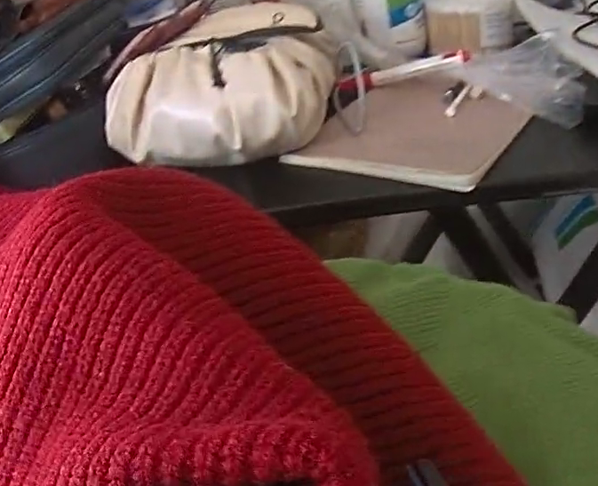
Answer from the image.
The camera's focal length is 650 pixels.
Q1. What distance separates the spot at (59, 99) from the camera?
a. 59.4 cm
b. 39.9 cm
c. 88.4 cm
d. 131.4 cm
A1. a. 59.4 cm

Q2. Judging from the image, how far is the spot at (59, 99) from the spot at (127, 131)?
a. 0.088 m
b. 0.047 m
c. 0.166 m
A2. a. 0.088 m

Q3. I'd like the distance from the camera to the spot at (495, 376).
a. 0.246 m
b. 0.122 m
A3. a. 0.246 m

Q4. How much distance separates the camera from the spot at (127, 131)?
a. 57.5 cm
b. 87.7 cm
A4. a. 57.5 cm

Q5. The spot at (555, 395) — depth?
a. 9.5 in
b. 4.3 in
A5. a. 9.5 in

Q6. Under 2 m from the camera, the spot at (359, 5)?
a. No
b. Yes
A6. b. Yes

